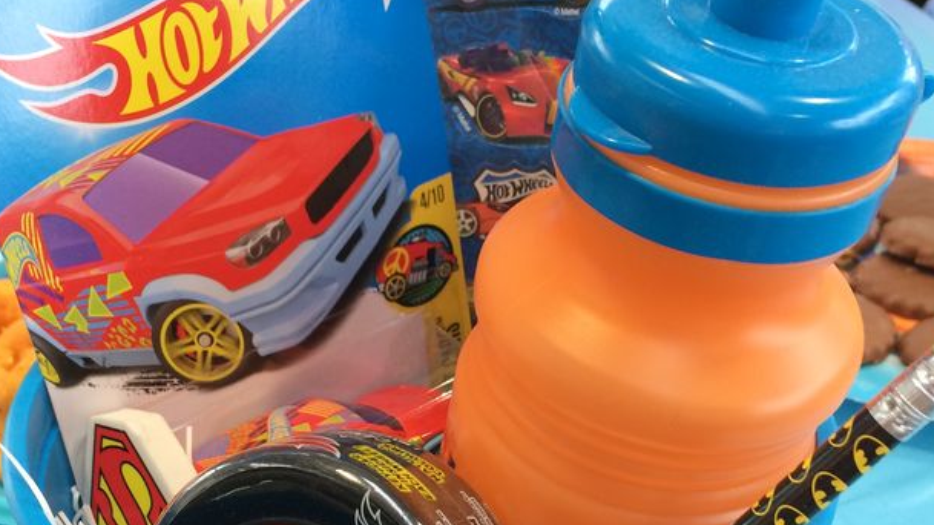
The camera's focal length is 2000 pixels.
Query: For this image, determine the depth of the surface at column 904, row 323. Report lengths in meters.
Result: 0.648
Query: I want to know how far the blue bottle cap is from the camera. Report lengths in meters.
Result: 0.375
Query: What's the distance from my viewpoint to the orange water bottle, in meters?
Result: 0.398
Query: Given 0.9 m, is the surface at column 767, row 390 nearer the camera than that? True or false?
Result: true
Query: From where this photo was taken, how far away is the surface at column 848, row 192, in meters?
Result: 0.384
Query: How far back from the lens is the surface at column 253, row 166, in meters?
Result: 0.497
